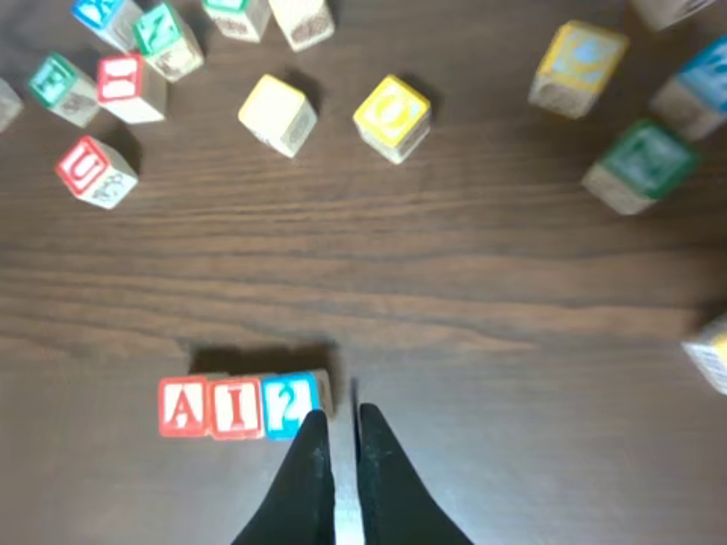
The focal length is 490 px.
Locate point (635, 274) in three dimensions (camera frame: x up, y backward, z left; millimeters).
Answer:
(-1, -261, -139)

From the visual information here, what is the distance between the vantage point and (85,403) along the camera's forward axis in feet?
0.99

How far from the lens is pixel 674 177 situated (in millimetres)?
235

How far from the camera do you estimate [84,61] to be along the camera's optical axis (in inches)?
13.25

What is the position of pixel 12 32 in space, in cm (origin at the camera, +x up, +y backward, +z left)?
(18.3, -35.1, 26.7)

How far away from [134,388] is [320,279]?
0.14 m

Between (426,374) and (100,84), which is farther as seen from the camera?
(100,84)

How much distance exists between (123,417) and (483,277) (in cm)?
23.4

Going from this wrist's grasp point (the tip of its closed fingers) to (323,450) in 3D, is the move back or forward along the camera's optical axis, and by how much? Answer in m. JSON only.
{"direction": "back", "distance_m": 0.019}

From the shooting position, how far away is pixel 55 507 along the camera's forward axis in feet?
0.98

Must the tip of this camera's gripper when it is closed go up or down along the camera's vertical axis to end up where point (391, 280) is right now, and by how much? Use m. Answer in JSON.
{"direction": "up", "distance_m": 0.030}

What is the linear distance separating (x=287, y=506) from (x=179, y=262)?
10.56 inches

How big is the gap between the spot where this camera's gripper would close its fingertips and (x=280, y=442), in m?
0.20

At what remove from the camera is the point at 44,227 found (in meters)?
0.33

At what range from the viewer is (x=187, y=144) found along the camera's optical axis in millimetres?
314

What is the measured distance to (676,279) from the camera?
25.8 cm

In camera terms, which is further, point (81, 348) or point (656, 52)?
point (81, 348)

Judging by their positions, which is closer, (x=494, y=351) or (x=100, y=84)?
(x=494, y=351)

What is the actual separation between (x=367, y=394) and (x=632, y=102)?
0.21m

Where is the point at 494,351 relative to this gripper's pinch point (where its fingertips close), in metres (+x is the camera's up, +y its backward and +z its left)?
(-0.008, -0.173, -0.076)

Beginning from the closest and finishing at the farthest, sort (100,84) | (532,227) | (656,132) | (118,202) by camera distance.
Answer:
(656,132)
(532,227)
(100,84)
(118,202)

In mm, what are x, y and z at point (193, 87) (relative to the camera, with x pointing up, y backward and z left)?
(124, -318, 114)

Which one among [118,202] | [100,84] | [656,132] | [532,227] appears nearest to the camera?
[656,132]

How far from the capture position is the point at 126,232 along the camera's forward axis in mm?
313

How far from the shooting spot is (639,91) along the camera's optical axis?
0.27 meters

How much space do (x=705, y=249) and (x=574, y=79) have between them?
107 mm

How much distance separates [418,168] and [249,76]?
12.8cm
